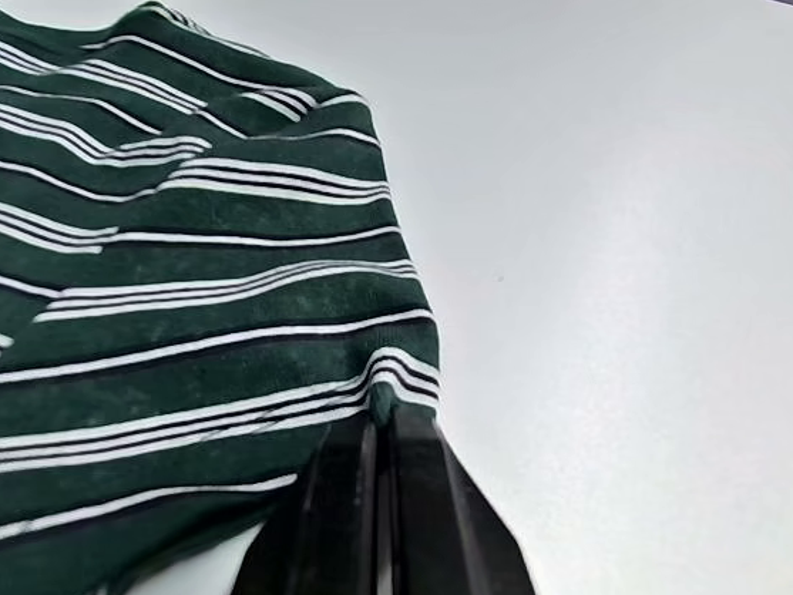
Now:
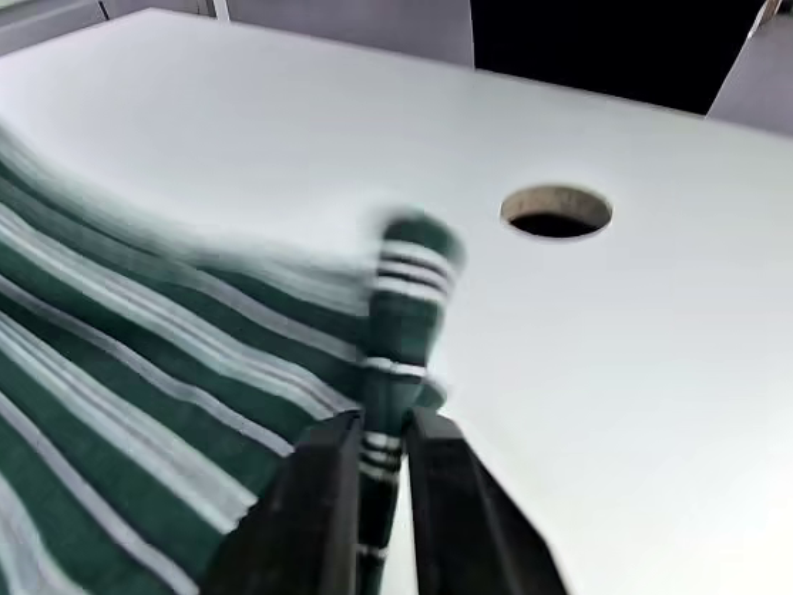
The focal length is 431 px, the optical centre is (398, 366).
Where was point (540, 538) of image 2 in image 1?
on the gripper
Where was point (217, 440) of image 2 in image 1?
moved
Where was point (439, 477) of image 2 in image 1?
on the gripper
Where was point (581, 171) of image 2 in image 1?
out of view
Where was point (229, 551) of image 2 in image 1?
on the gripper
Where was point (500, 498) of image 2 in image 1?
on the gripper
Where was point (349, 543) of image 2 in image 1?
on the gripper
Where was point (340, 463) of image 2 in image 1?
on the gripper
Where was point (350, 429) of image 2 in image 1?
on the gripper
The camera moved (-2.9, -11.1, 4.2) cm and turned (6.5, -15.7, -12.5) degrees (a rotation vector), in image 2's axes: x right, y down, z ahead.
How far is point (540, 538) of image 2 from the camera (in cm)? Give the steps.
Same point in image 1: it moves with the camera, so can't triangulate
Depth ≈ 6.4 cm
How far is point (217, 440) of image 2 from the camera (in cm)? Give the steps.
Same point in image 1: it moved, so can't triangulate
Depth ≈ 13.0 cm
